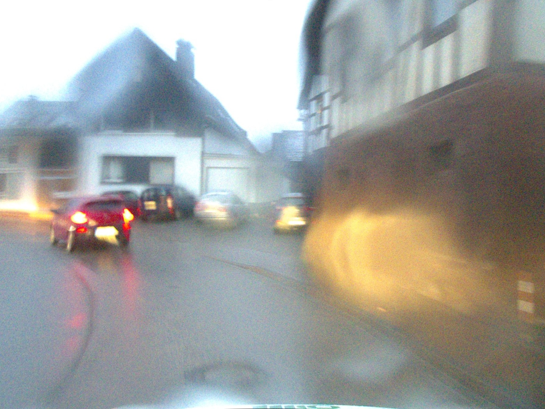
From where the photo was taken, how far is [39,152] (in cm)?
3095

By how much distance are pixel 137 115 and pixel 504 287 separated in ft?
84.0

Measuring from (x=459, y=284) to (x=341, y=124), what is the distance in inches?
238

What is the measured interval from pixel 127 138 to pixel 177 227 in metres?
7.60

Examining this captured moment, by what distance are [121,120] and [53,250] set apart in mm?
14982

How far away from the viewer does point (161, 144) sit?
29141 mm

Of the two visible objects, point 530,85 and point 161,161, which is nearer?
point 530,85

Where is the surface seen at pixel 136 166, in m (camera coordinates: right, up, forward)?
(-7.27, 1.92, 29.28)

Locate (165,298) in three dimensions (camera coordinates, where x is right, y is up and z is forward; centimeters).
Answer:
(-166, -139, 854)

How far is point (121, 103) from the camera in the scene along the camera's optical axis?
29453mm

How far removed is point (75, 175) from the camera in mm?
29806

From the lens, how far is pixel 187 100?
94.5ft

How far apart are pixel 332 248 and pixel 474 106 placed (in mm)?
6074

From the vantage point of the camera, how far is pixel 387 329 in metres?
6.56

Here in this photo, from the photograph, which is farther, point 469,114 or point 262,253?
point 262,253

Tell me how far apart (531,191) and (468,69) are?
1.82 meters

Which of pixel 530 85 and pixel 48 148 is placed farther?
pixel 48 148

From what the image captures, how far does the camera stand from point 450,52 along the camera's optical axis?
774 centimetres

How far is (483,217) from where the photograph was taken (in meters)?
6.85

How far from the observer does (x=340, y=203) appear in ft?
40.0

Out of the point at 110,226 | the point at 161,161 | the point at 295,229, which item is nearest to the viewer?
the point at 110,226

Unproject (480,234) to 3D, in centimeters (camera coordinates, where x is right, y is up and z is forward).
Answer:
(260, -35, 689)

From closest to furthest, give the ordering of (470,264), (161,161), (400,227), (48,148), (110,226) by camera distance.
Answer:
(470,264), (400,227), (110,226), (161,161), (48,148)
